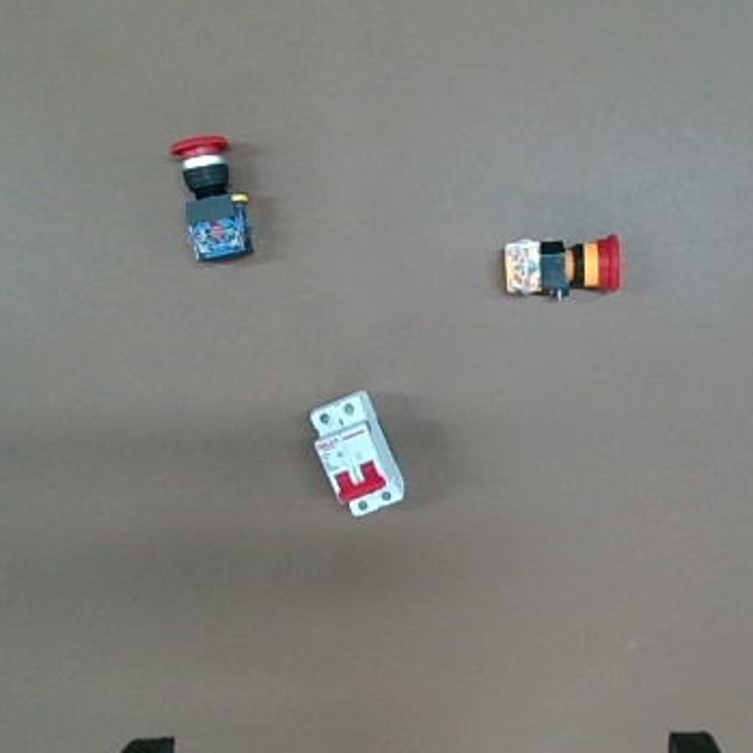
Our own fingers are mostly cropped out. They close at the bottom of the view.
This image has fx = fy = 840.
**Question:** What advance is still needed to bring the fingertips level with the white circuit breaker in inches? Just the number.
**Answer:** 14.9

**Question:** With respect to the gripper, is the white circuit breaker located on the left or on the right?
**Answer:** left

